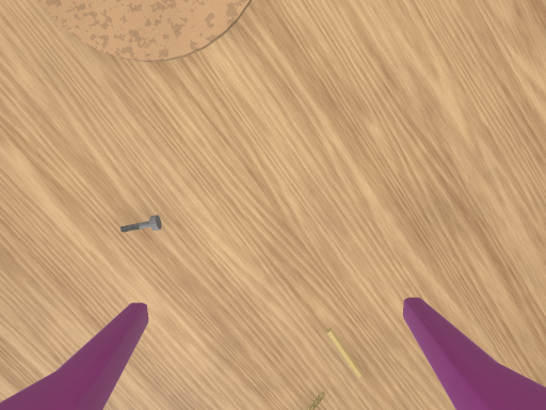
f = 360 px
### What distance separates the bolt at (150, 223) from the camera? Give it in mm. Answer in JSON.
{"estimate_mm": 167}

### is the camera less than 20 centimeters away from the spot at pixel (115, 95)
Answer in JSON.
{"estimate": true}

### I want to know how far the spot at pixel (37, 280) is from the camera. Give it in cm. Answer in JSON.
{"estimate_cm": 18.1}

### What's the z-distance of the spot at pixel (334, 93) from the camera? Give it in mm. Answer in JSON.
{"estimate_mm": 162}

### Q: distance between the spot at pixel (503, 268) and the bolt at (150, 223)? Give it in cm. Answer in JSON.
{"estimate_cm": 17.6}

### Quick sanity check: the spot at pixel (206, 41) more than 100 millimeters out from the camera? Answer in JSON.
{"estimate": true}

